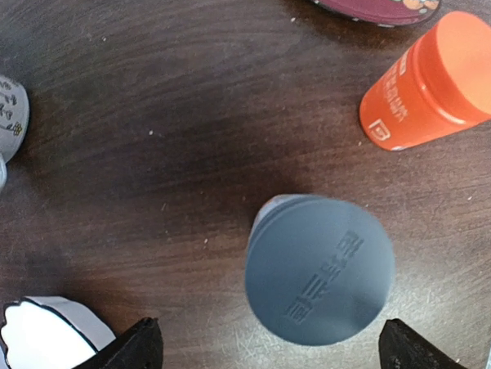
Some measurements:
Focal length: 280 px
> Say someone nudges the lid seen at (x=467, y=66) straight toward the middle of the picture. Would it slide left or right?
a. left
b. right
a
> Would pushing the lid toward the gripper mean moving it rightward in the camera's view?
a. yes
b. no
b
